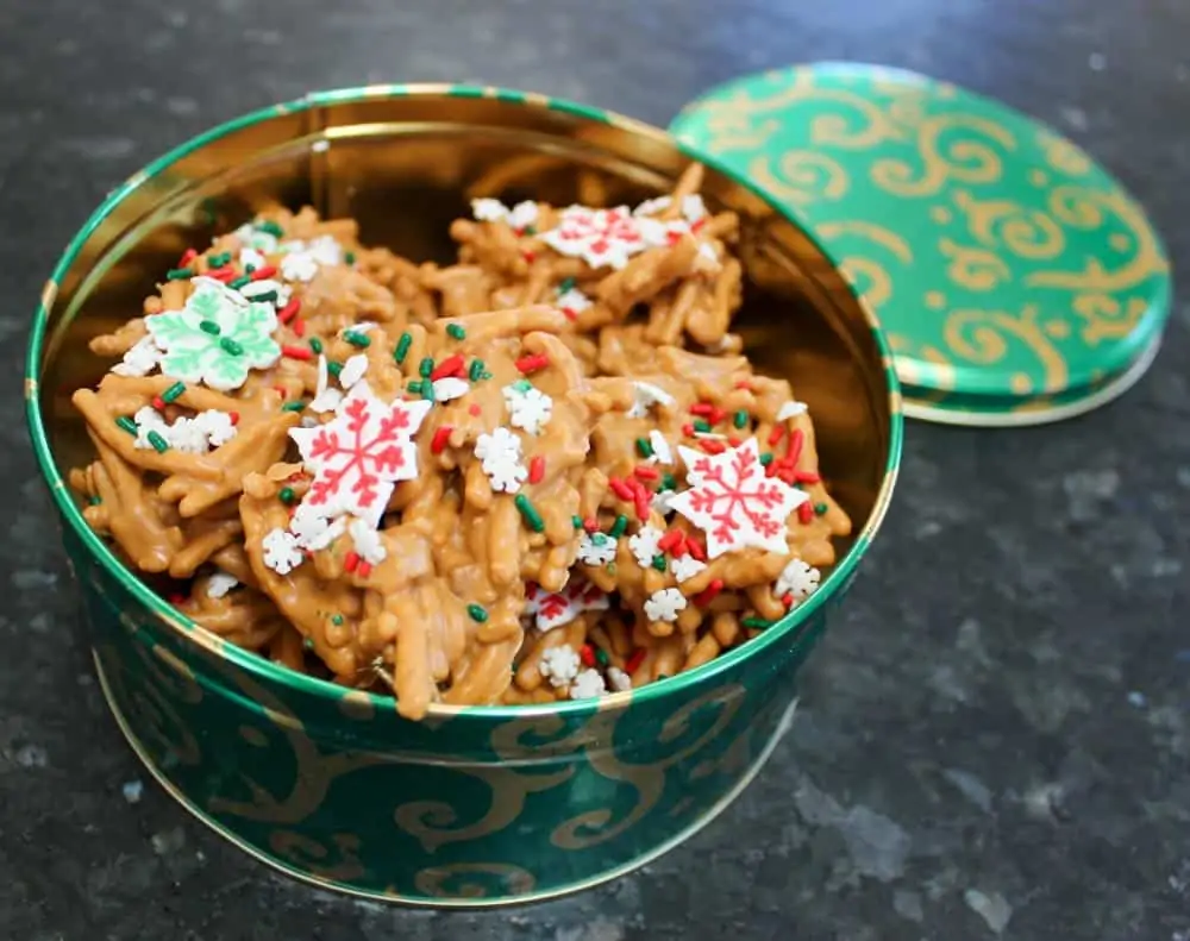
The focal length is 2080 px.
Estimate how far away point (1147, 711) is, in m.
0.555
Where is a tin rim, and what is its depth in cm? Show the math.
Position in the image: (323, 684)
Endpoints: (31, 345), (888, 494)
Size in the image = sqrt((888 - 31)^2 + (494 - 345)^2) = 870 px
Real size: about 18.5 cm
Depth = focal length * real size / size in the image = 2080 * 18.5 / 870 = 44.2 cm
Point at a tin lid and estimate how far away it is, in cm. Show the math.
Position in the image: (956, 234)
Endpoints: (734, 81), (1141, 370)
Size in the image = sqrt((1141 - 734)^2 + (370 - 81)^2) = 499 px
Real size: about 16.2 cm
Depth = focal length * real size / size in the image = 2080 * 16.2 / 499 = 67.5 cm
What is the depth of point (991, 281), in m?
0.657
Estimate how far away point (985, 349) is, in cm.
62.8
